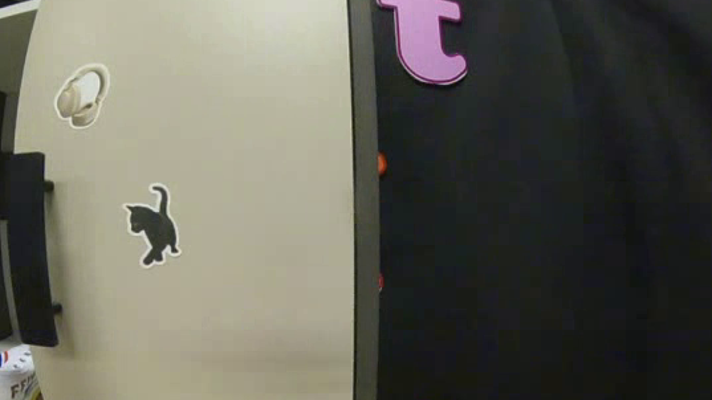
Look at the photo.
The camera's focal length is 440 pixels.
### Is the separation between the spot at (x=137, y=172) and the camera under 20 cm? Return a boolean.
false

